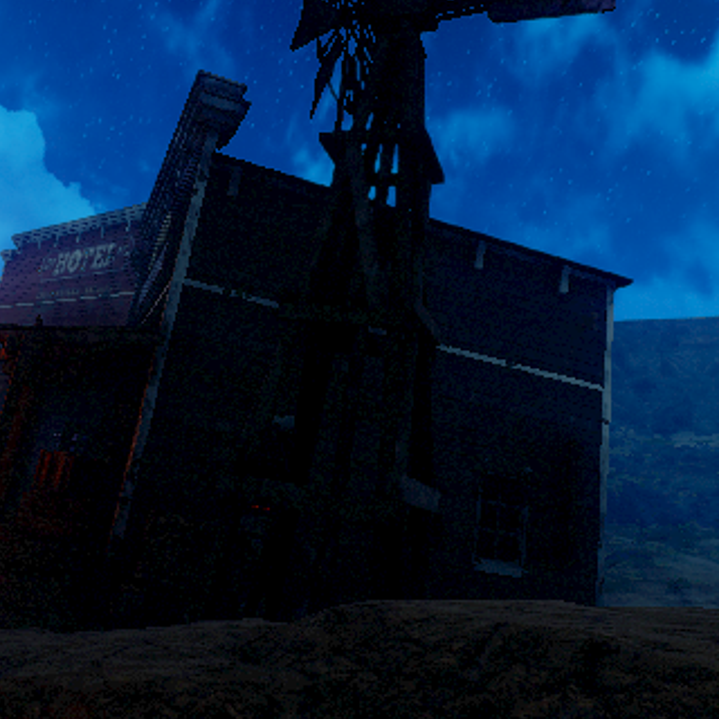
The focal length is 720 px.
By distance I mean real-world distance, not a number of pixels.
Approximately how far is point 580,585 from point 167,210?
11.0 metres

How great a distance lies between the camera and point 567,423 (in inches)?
521

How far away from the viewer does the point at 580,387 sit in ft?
44.2

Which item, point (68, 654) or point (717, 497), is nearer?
point (68, 654)

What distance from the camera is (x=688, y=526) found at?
43.2 metres

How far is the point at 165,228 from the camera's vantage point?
50.3 ft

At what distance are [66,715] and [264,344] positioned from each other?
9.78 m

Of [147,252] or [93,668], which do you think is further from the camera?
[147,252]

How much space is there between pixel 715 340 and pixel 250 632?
77.6 meters

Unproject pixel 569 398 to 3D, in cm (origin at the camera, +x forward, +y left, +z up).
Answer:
(1333, -364, -60)

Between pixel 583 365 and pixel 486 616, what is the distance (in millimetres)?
12259

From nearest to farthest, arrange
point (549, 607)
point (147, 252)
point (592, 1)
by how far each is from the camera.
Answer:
point (549, 607) < point (592, 1) < point (147, 252)

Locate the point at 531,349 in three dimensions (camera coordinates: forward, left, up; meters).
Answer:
(13.17, -2.98, 0.26)

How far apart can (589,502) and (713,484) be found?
41168 millimetres

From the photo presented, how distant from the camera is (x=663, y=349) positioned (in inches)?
2872

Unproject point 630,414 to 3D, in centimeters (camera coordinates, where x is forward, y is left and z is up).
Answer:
(6646, -2317, -427)

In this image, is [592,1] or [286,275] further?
[286,275]

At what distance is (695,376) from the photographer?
227 feet

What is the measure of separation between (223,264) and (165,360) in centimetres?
177

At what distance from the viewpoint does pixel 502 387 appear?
12823 millimetres

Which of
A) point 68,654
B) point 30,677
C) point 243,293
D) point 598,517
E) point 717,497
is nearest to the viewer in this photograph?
point 30,677

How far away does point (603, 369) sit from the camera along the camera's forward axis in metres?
13.7

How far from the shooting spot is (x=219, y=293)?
11.0 m
